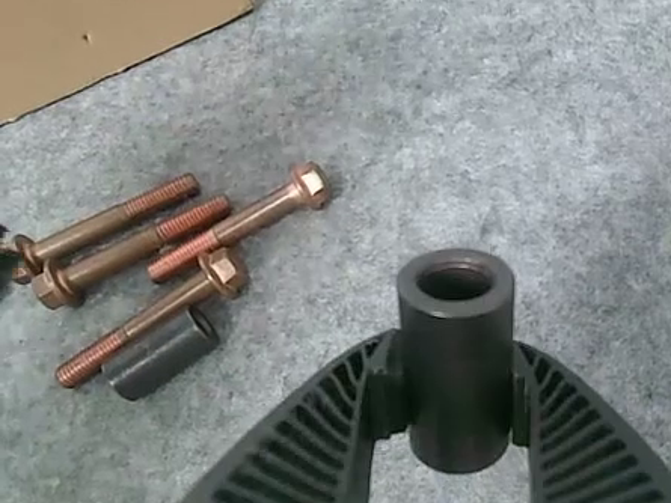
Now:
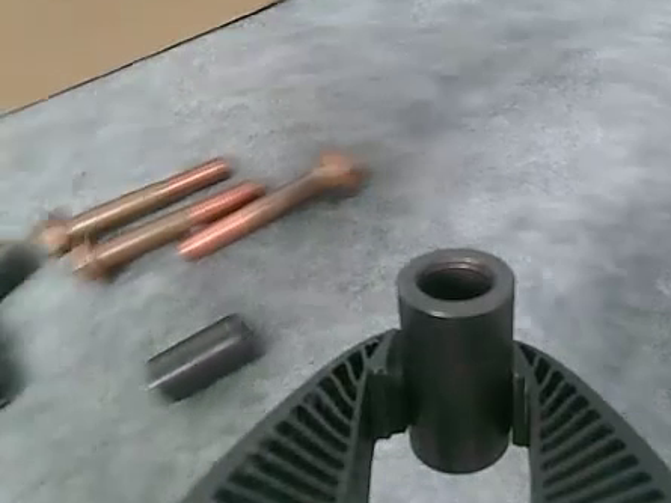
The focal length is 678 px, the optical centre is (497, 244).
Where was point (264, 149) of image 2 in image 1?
[235, 162]
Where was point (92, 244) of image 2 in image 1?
[61, 267]
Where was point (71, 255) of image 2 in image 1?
[39, 279]
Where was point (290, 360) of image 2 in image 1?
[259, 375]
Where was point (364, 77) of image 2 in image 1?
[332, 86]
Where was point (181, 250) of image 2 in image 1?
[151, 270]
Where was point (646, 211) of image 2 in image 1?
[614, 209]
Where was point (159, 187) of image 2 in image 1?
[130, 204]
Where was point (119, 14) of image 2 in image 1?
[86, 33]
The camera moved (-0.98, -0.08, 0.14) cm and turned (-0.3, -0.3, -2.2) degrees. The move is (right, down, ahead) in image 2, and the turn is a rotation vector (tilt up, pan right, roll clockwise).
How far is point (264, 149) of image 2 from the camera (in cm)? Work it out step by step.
Same point in image 1: (235, 162)
Lens distortion: small
With the camera's turn undone = (235, 162) rotated by (0.3, 0.3, 2.2) degrees = (242, 149)
Shift in x = 242 - 264 = -22 px
Pixels from centre = 242 - 497 = -255 px
Depth = (focal length · move right - pixels from centre · move ahead) / shift = (678 · (-0.98) - (-255) · 0.14) / (-22) = (-664.44 - (-35.7)) / (-22) = -628.74 / (-22) = 28.6 cm
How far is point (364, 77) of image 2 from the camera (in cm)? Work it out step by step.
Same point in image 1: (332, 86)
Lens distortion: small
With the camera's turn undone = (332, 86) rotated by (0.3, 0.3, 2.2) degrees = (342, 76)
Shift in x = 342 - 364 = -22 px
Pixels from centre = 342 - 497 = -155 px
Depth = (focal length · move right - pixels from centre · move ahead) / shift = (678 · (-0.98) - (-155) · 0.14) / (-22) = (-664.44 - (-21.7)) / (-22) = -642.74 / (-22) = 29.2 cm
